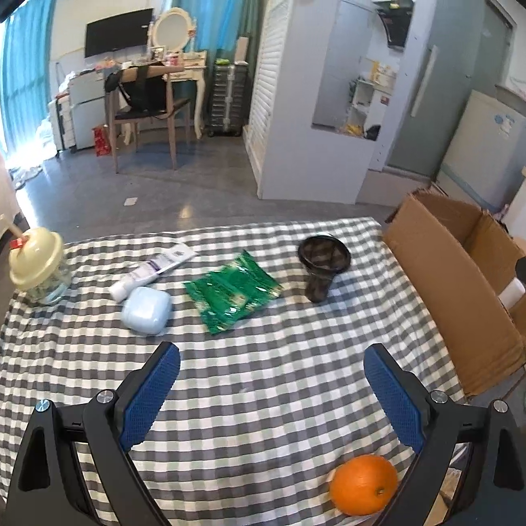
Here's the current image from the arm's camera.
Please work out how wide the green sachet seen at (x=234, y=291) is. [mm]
about 58mm

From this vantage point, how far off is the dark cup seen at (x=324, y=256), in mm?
about 281mm

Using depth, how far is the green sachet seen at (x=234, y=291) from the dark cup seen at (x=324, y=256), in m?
about 0.109m

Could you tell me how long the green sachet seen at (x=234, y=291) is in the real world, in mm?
about 83mm

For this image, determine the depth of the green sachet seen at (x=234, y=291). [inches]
about 10.2in

